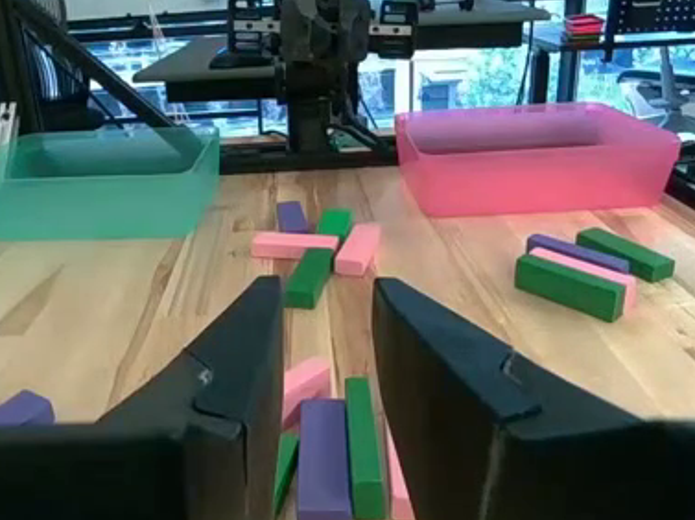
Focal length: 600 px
Question: In the photo, does the pink block seen at (x=354, y=259) appear to the left of the hand?
Answer: No

Question: Please report the left/right offset of the small purple rectangular block seen at (x=605, y=260) from the gripper.
Answer: 23.2 centimeters right

Question: How big a vertical shift, in the gripper frame, aims the gripper at the small green block seen at (x=367, y=480)?
Answer: 15.7 centimeters down

Question: How much more must the gripper move forward for its fingers to be level with the pink block seen at (x=354, y=259)?
Answer: Approximately 35.1 centimeters

Question: Find the left/right offset of the small green block seen at (x=367, y=480) relative to the tips of the gripper.
Answer: 2.7 centimeters right

Question: How far is the small green block seen at (x=367, y=480) in front of your fingers, counting only the direction they point?
Answer: Approximately 11.1 centimeters

